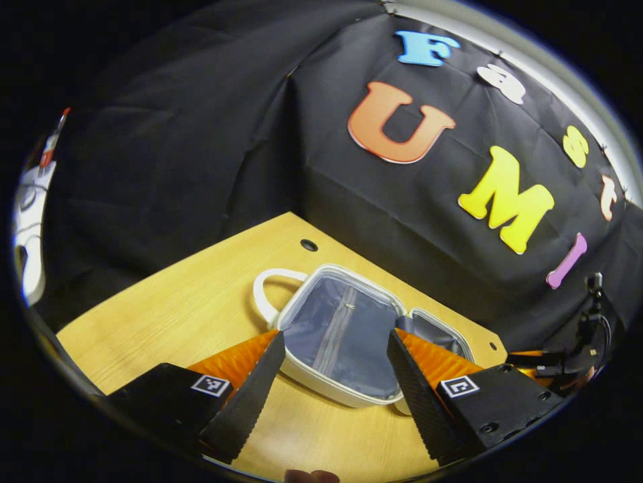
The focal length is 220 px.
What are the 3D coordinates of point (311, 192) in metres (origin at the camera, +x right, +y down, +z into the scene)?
(-0.032, -0.173, 0.654)

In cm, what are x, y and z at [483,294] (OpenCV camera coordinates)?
(59.0, 22.5, 59.4)

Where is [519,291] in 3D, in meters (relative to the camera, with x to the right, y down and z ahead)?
(0.765, 0.223, 0.537)

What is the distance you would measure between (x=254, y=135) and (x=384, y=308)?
0.660 meters

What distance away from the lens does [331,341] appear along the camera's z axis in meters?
0.237

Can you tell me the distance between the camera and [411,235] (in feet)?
2.013

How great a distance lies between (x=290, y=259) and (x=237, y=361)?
13.82 inches

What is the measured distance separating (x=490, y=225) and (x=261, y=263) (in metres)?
0.670

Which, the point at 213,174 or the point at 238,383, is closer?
the point at 238,383

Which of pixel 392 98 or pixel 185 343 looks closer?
pixel 185 343

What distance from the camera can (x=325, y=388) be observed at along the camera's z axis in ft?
0.554

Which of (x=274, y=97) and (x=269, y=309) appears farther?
(x=274, y=97)

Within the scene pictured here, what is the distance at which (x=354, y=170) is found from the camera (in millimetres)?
597

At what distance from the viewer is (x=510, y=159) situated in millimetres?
427

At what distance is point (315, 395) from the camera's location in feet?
0.626

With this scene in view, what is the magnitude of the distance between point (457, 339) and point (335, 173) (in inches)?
24.01

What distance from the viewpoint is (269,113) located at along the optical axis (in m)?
0.555

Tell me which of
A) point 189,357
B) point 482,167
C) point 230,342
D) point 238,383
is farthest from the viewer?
point 482,167

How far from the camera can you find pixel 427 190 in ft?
1.835

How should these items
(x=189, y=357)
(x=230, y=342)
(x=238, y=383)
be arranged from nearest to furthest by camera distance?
(x=238, y=383)
(x=189, y=357)
(x=230, y=342)

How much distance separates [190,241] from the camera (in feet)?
2.056

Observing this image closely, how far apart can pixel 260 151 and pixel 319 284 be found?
53.6 cm

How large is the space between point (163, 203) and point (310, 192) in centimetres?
46.3
